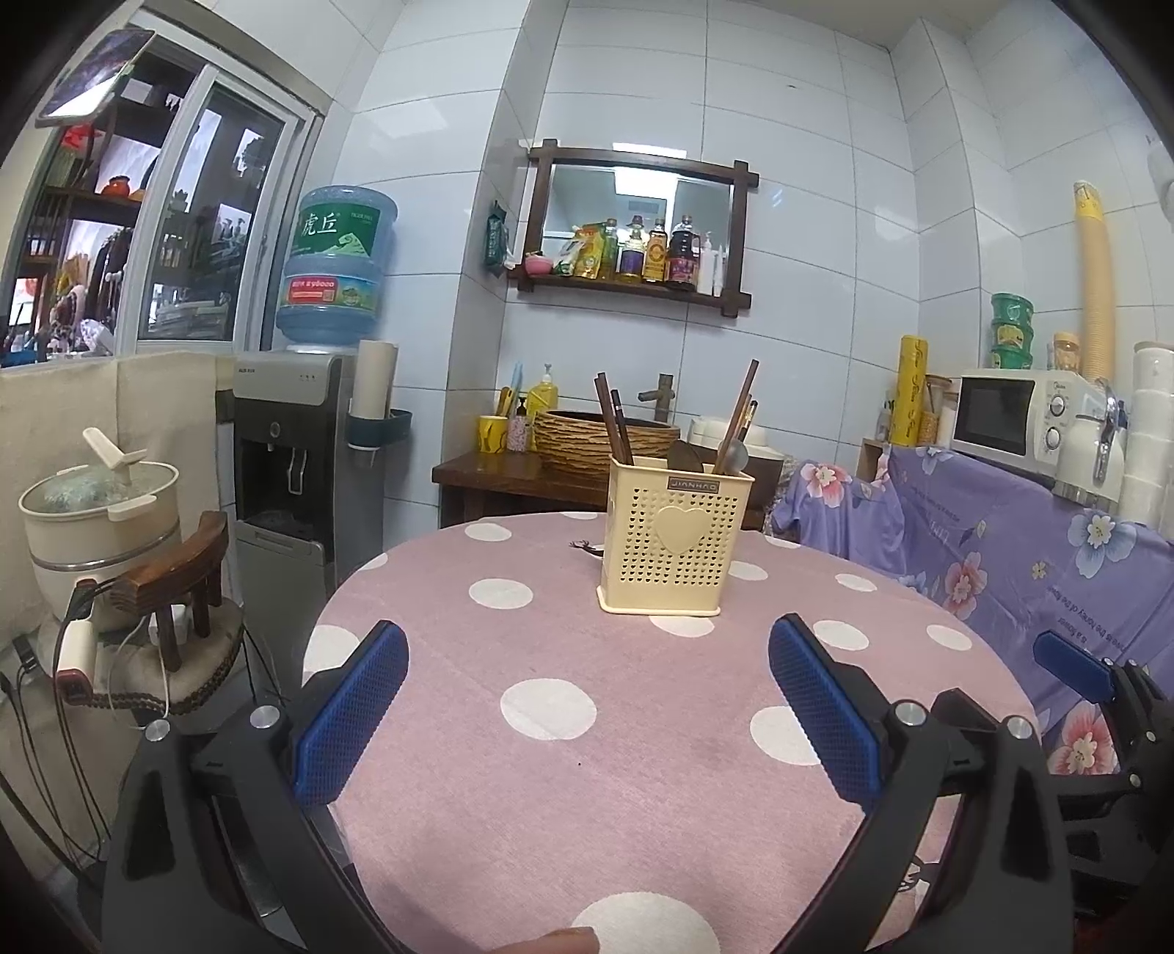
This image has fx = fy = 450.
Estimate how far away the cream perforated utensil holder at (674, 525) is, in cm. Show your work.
Actual size ≈ 13.2 cm
Opposite edges: (605, 532), (732, 546)
Apparent size = √((732 − 605)² + (546 − 532)²) = 128 px
Distance from the camera = focal length × actual size / apparent size = 450 × 13.2 / 128 = 46.4 cm
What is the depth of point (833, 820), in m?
0.187
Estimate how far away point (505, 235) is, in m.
1.087
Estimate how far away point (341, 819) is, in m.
0.162
